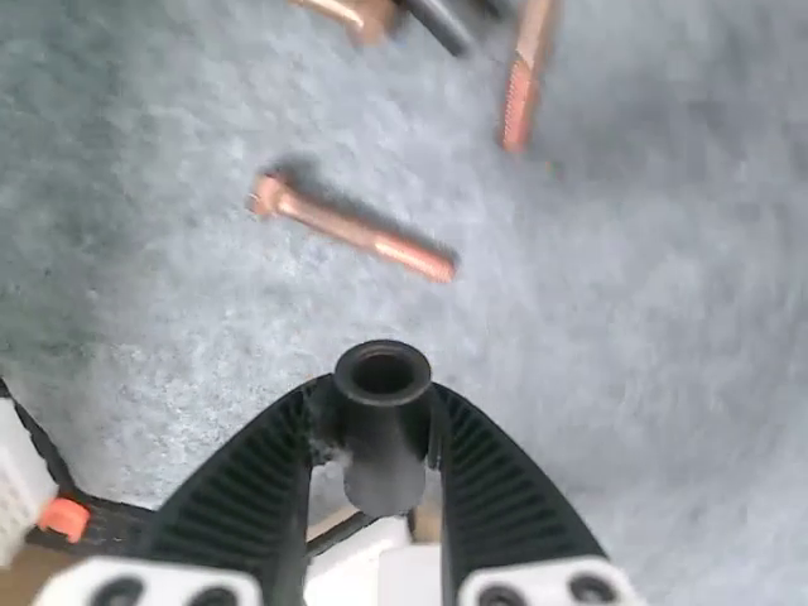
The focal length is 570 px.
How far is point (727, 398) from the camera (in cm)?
23.7
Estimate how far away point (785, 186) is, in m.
0.199
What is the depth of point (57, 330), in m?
0.225
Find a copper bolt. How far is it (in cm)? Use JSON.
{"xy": [273, 196], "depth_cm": 18.6}
